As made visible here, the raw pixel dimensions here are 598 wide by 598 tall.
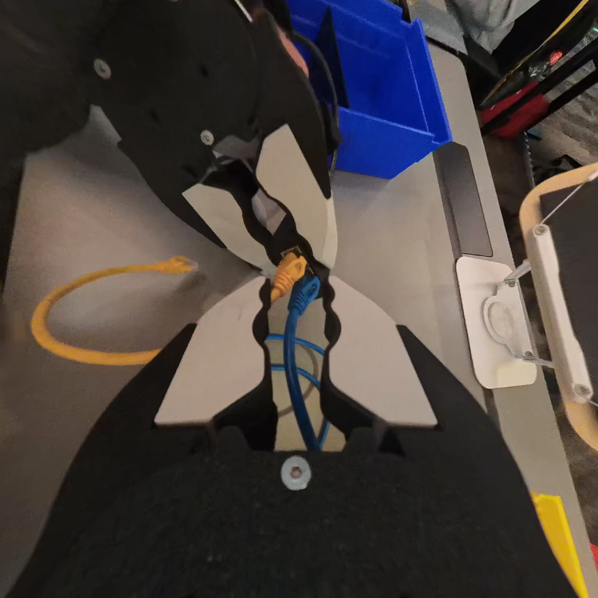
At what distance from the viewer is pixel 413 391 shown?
70 mm

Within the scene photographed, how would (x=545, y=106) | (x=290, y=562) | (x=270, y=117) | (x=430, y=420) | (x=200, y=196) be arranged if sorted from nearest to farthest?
(x=290, y=562) < (x=430, y=420) < (x=270, y=117) < (x=200, y=196) < (x=545, y=106)

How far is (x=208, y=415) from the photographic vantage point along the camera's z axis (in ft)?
0.21

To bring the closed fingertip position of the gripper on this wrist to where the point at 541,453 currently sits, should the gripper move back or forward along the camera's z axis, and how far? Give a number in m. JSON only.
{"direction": "forward", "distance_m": 0.277}

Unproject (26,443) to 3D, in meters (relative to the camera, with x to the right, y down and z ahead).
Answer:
(-0.216, 0.114, 0.198)

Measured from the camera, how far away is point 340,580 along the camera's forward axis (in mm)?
37

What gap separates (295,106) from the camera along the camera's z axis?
0.11 meters

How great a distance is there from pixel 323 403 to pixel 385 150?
1.245 ft

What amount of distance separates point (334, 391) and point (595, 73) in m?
3.11

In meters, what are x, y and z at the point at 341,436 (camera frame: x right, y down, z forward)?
(0.051, 0.163, 0.297)

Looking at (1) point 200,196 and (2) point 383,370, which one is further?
(1) point 200,196

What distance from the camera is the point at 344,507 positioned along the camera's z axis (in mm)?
45

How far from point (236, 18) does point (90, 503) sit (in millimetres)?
143

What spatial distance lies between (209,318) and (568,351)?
388 mm

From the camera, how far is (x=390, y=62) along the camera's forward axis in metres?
0.41

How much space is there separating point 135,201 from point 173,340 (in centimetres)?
25.5

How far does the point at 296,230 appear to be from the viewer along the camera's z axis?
14.9 centimetres

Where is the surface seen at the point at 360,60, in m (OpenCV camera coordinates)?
(0.099, -0.387, 0.407)

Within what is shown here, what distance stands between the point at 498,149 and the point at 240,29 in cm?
271.2

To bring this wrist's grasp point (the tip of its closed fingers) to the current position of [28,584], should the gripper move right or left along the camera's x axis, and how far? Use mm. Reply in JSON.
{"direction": "left", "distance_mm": 42}

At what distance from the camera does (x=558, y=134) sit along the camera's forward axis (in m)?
2.54

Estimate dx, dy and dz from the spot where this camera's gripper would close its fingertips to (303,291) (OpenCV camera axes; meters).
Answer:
(0.003, 0.006, 0.006)

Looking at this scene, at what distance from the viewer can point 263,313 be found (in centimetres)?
10.0

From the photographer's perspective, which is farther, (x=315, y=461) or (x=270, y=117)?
(x=270, y=117)

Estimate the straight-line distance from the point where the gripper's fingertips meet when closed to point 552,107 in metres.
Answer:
3.07

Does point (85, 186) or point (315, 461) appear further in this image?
point (85, 186)

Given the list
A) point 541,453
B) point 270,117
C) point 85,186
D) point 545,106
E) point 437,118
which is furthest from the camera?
point 545,106
